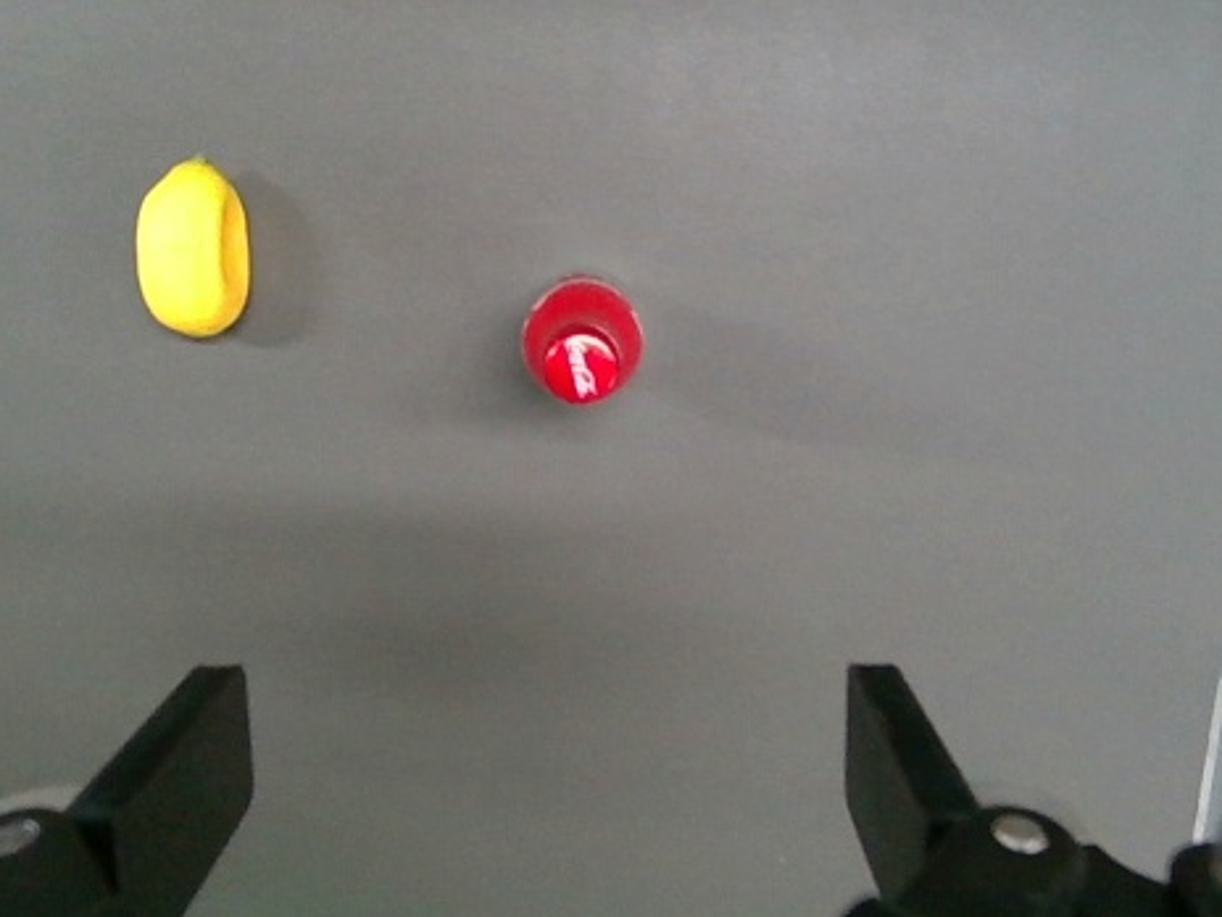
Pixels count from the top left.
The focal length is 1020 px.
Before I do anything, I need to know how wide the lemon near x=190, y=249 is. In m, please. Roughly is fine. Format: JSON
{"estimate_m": 0.05}

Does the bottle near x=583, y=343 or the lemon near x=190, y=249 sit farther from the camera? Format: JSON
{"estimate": "lemon"}

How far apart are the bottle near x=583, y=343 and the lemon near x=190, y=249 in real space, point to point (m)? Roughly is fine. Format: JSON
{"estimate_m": 0.23}

